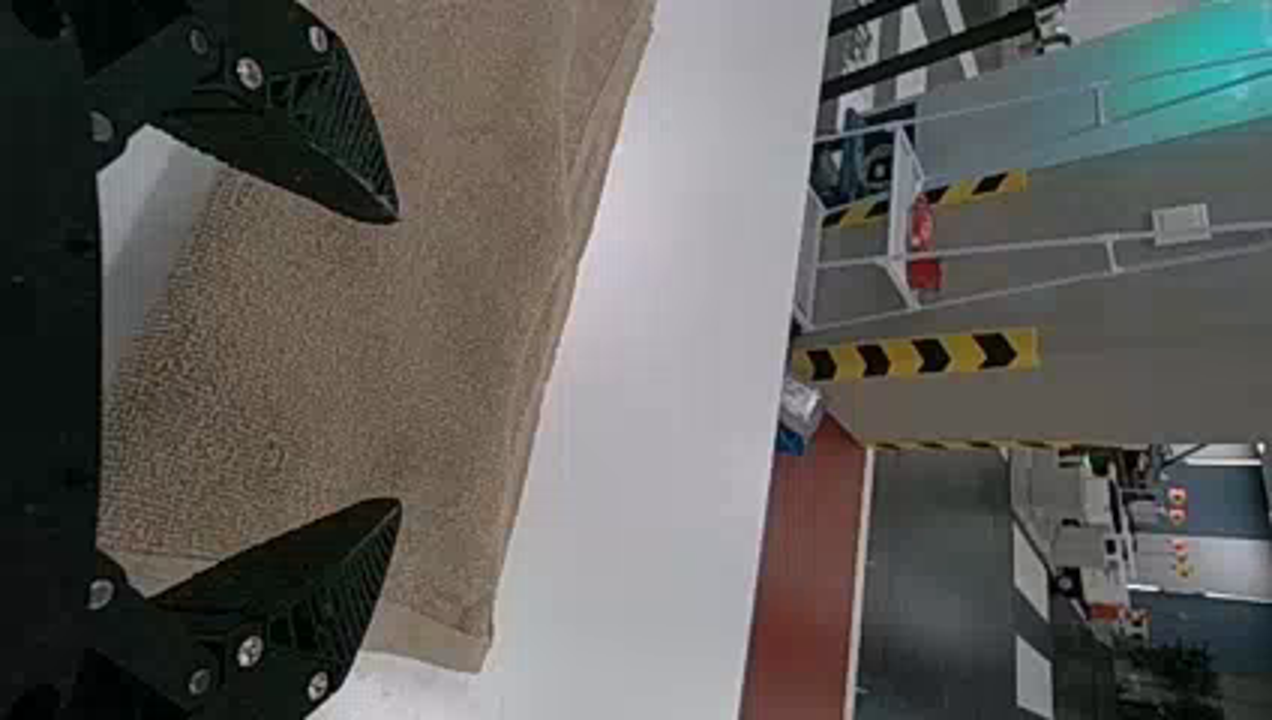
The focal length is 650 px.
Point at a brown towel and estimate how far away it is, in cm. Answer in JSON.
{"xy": [337, 367], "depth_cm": 23.4}
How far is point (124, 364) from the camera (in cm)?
18.9
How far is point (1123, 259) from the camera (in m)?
1.880
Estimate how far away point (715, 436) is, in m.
0.460
